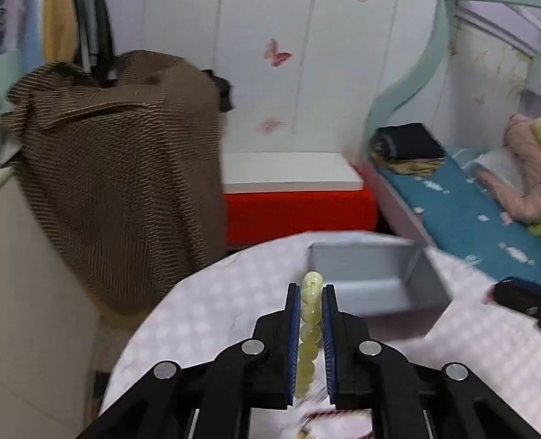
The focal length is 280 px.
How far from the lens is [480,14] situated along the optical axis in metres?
0.877

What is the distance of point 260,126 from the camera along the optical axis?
1303 millimetres

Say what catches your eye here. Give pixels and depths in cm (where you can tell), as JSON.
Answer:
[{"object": "pale yellow bead bracelet", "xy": [309, 331]}, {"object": "grey open box", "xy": [379, 285], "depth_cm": 33.8}]

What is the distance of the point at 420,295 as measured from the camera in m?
0.296

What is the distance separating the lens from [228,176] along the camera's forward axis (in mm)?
1168

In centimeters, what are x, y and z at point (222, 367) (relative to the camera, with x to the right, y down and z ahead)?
(-1.4, 3.9, 6.7)

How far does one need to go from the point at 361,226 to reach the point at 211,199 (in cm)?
73.9

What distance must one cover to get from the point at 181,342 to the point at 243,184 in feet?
2.960

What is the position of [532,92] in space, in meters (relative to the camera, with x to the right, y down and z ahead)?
(1.654, -0.855, 1.097)

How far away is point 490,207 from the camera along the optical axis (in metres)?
1.016

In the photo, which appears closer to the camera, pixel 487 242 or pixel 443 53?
pixel 487 242

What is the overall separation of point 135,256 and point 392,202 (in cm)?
99.8

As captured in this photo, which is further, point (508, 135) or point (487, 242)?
point (508, 135)

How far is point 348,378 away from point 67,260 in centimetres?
94.3

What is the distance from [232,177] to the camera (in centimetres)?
117.0

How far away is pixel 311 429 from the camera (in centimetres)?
20.2

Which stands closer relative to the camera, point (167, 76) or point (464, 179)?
point (167, 76)

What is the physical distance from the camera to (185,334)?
281mm
